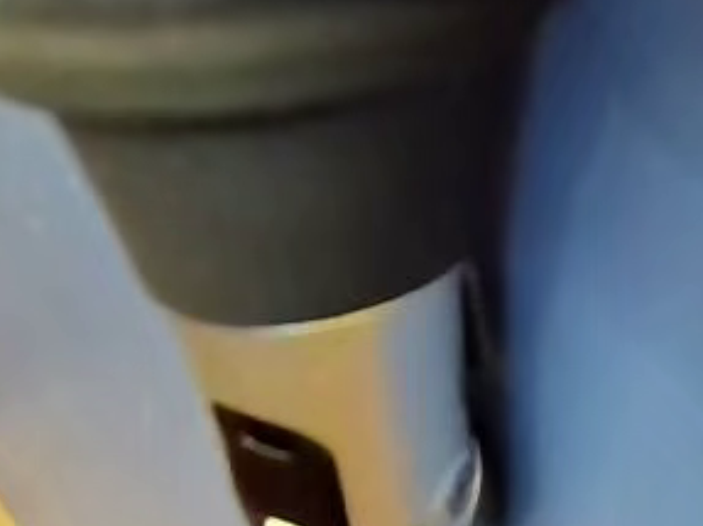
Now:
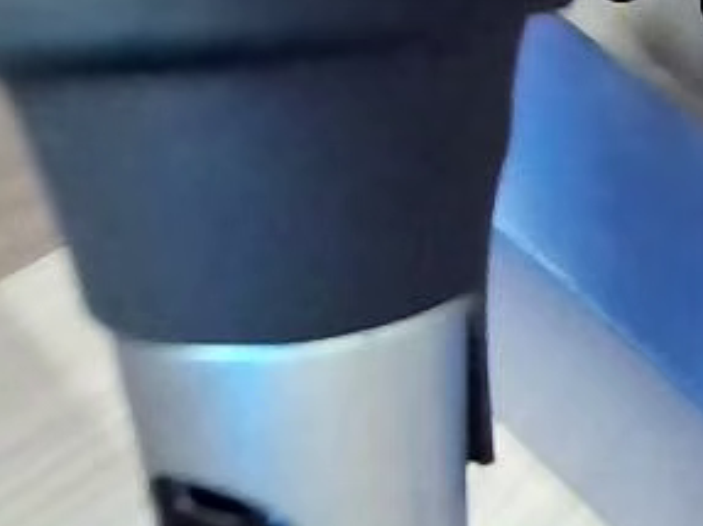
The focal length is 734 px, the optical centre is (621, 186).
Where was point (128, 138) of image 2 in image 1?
on the gripper
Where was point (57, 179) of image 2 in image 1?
on the gripper
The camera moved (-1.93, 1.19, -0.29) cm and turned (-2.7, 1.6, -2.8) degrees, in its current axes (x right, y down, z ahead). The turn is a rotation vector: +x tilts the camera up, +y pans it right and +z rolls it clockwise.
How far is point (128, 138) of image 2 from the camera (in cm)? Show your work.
In image 1: it moves with the camera, so can't triangulate
Depth by eye ≈ 4.9 cm
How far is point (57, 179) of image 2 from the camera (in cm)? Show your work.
In image 1: it moves with the camera, so can't triangulate
Depth by eye ≈ 5.3 cm
